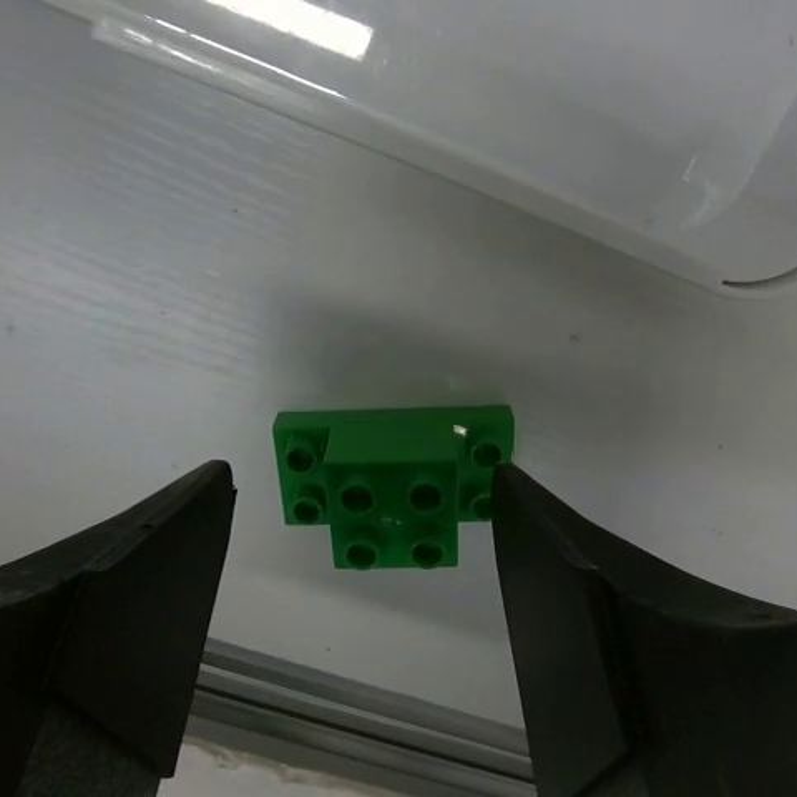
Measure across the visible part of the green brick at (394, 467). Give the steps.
Physical size ≈ 3.9 cm
Opposite edges: (393, 411), (397, 567)
Size in pixels = √((397 - 393)² + (567 - 411)²) = 156 px
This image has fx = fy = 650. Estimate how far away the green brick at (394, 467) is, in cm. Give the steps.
Depth = focal length × physical size / size in pixels = 650 × 3.9 / 156 = 16.2 cm
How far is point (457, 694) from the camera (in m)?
0.220
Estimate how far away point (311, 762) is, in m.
0.230
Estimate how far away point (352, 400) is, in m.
0.175
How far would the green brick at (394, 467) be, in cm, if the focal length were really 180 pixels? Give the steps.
Depth = focal length × physical size / size in pixels = 180 × 3.9 / 156 = 4.5 cm
